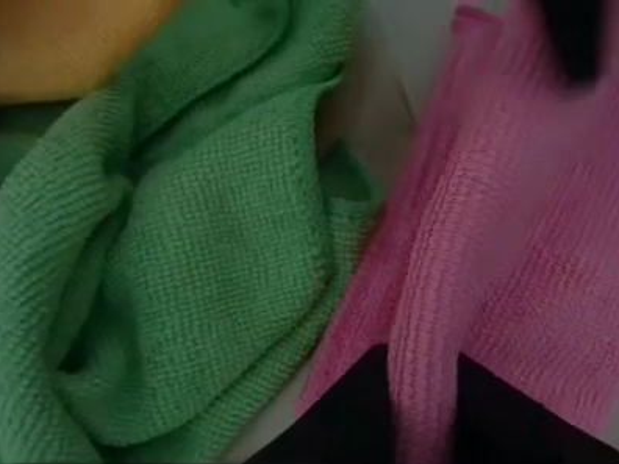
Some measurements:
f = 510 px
(1) If the camera were level and pointing due south, would the soft pink microfiber towel seen at (511, 274) be toward the east or west?
Solution: West.
(2) Should a person facing the camera turn left to look at the soft pink microfiber towel seen at (511, 274)?
Solution: Yes.
